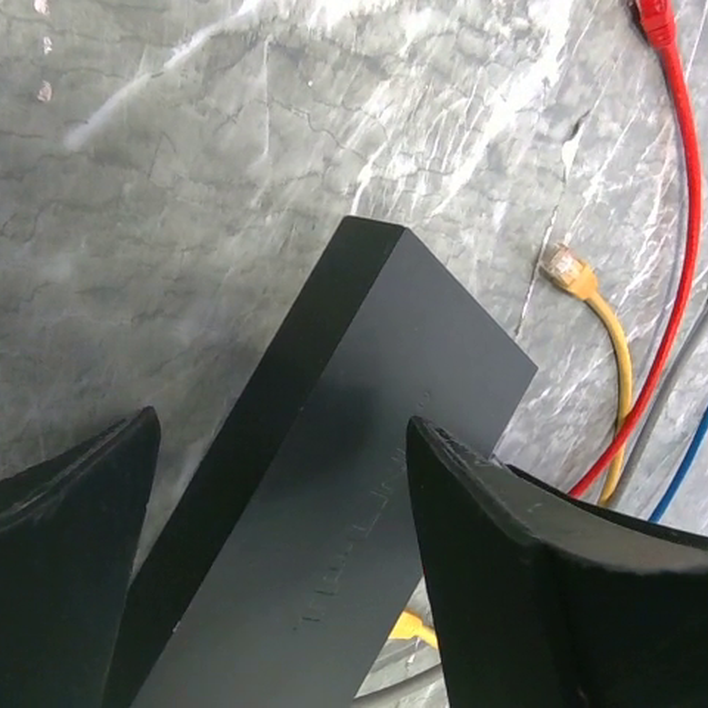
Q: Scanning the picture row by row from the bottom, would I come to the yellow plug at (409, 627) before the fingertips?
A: Yes
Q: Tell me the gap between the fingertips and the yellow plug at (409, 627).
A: Approximately 13.8 cm
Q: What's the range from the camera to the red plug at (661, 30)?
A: Approximately 23.3 cm
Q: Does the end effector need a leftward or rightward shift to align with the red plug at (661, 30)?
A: Right
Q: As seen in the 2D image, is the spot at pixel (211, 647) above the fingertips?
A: No
